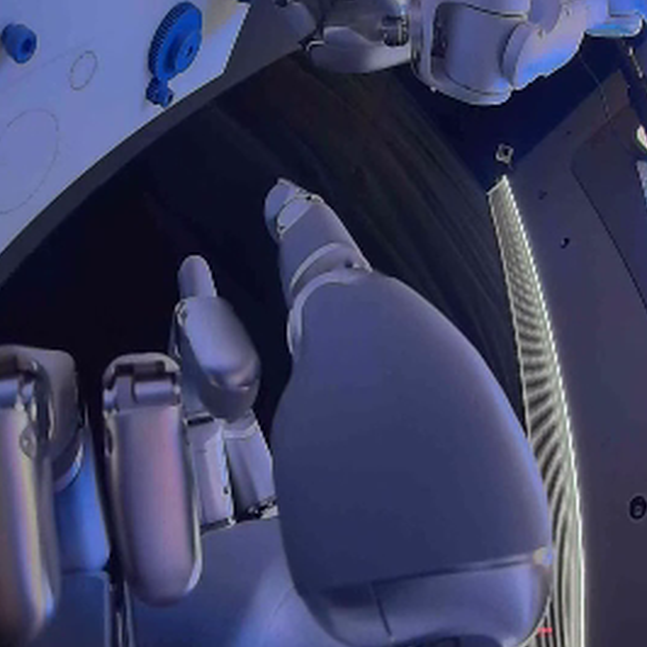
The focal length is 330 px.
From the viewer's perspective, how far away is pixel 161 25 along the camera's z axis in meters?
0.196

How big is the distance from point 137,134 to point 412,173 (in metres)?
1.580

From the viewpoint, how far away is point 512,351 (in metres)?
1.655

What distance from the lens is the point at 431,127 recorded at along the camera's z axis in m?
2.397

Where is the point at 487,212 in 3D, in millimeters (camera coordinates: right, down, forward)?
(1327, -705, 2416)

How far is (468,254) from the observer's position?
1.730 meters

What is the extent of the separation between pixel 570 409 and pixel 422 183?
1162mm

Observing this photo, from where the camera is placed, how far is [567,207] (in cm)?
182.0

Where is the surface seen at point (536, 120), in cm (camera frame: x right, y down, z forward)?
(194.7, -144.9, 242.5)

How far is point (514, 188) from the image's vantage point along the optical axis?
8.070 feet

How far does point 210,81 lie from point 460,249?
1.598m

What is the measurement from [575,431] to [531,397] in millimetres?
286

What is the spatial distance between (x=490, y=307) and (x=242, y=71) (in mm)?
1605

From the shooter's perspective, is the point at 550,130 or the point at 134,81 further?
the point at 550,130

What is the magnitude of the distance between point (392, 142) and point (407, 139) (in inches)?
9.60

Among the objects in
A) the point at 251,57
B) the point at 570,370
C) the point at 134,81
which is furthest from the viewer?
the point at 570,370

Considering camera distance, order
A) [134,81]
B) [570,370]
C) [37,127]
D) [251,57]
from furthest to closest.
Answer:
[570,370]
[251,57]
[134,81]
[37,127]

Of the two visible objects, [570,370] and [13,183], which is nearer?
[13,183]

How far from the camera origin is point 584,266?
59.59 inches

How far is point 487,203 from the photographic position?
2.574m

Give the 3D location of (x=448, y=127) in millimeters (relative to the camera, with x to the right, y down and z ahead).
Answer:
(1069, -1303, 2474)

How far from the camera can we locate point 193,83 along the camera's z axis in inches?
12.77

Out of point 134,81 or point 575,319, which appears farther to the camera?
point 575,319
